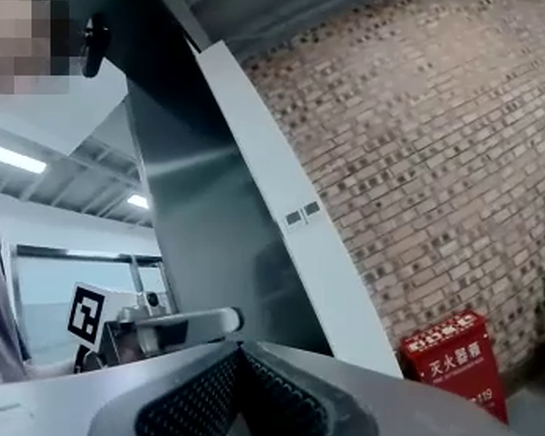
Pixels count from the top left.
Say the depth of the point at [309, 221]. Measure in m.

Close to 1.101m.

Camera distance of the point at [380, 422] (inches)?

It's about 2.1in away.

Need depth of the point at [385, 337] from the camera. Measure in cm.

I'd estimate 93.6cm.

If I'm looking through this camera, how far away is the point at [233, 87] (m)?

1.394m or so.

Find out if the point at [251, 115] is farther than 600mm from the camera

yes

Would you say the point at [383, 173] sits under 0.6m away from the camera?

no

